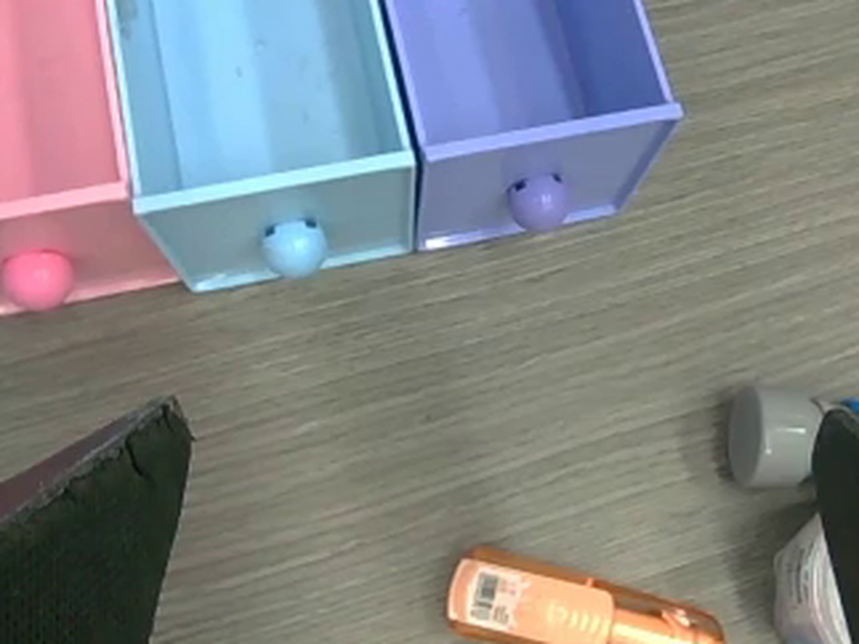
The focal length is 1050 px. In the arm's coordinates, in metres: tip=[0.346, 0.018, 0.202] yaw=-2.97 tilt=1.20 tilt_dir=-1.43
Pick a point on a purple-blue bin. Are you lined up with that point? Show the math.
Purple-blue bin: pixel (535, 83)
Where the gripper would land if it went straight down: (469, 541)
Offset right in the picture ≈ 0.020 m
Offset up in the picture ≈ 0.158 m
Picture right, in the arm's axes = (cos(yaw), sin(yaw)) = (cos(-2.97), sin(-2.97)) = (-0.985, -0.171)
Picture up, in the arm's axes = (-sin(yaw), cos(yaw)) = (0.171, -0.985)
Move = offset right * picture right + offset up * picture up = 0.020 * (-0.985, -0.171) + 0.158 * (0.171, -0.985) = (0.007, -0.159) m
New position = tip + move = (0.346, 0.018) + (0.007, -0.159) = (0.353, -0.141) m
Distance to move = sqrt(0.007^2 + (-0.159)^2) = 0.159 m
Lined up (within 0.02 m)? 0.159 >= 0.02, so no
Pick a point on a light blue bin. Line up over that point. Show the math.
Light blue bin: pixel (261, 105)
Where the gripper would land if it went straight down: (469, 541)
Offset right in the picture ≈ -0.074 m
Offset up in the picture ≈ 0.146 m
Picture right, in the arm's axes = (cos(yaw), sin(yaw)) = (cos(-2.97), sin(-2.97)) = (-0.985, -0.171)
Picture up, in the arm's axes = (-sin(yaw), cos(yaw)) = (0.171, -0.985)
Move = offset right * picture right + offset up * picture up = -0.074 * (-0.985, -0.171) + 0.146 * (0.171, -0.985) = (0.098, -0.131) m
New position = tip + move = (0.346, 0.018) + (0.098, -0.131) = (0.444, -0.113) m
Distance to move = sqrt(0.098^2 + (-0.131)^2) = 0.164 m
Already lined up (within 0.02 m)? 0.164 >= 0.02, so no
